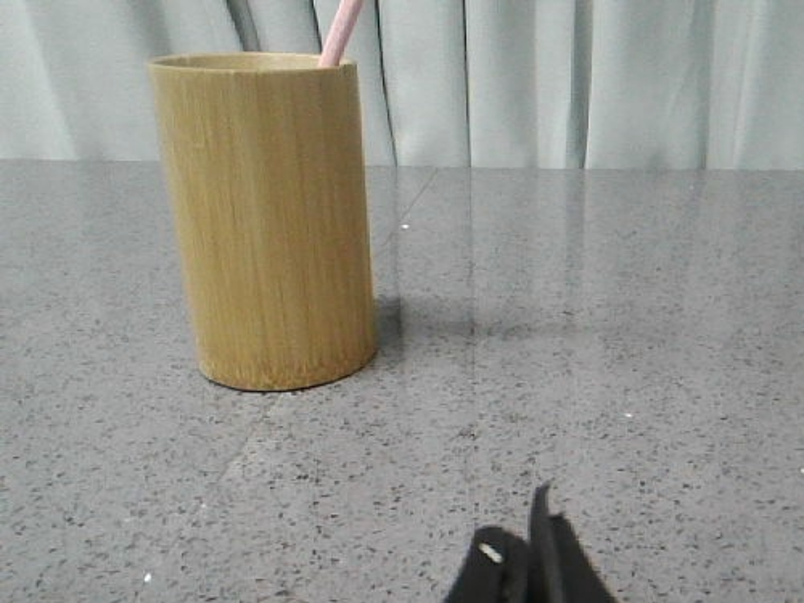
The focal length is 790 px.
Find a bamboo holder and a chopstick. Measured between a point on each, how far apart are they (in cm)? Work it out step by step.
Bamboo holder: at (266, 222), depth: about 31.1 cm
Chopstick: at (341, 28), depth: about 30.5 cm
Difference in the image plane: about 7.9 cm
Depth difference = 31.1 - 30.5 = 0.6 cm
Straight-line distance = sqrt(difference in the image plane^2 + depth difference^2) = sqrt(7.9^2 + 0.6^2) = 7.9 cm
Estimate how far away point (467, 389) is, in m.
0.34
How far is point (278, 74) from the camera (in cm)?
29.1
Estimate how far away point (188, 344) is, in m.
0.39
